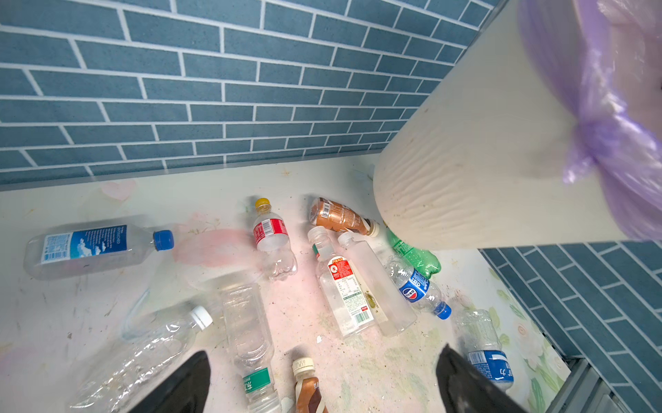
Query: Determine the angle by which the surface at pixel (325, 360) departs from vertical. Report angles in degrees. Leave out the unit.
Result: 90
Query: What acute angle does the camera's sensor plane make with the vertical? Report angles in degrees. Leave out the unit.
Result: 46
